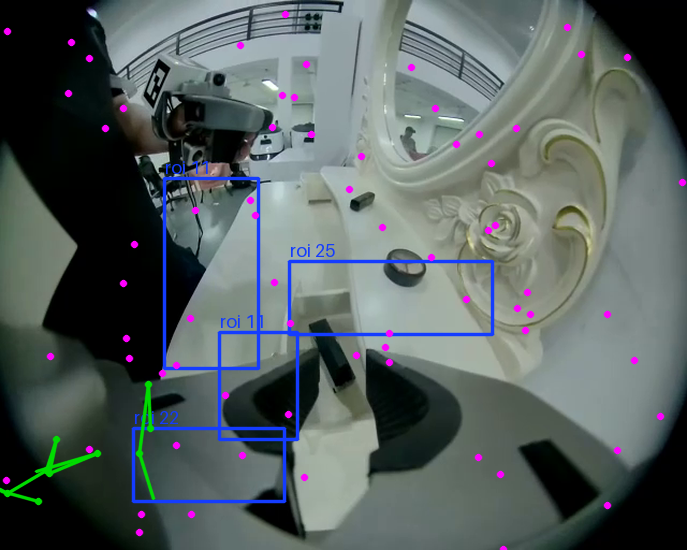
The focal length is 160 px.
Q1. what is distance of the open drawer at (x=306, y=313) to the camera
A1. 0.206 meters

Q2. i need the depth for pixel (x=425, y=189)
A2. 0.213 meters

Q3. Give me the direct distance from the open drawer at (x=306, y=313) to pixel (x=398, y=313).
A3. 0.116 meters

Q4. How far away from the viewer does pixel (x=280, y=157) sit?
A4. 1.035 meters

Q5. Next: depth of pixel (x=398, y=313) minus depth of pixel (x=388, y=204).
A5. -0.173 meters

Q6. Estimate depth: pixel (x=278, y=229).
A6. 0.372 meters

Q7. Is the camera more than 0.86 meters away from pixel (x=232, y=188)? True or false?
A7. true

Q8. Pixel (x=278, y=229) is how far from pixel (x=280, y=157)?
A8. 1.072 meters

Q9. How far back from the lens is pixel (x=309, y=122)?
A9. 1.503 meters

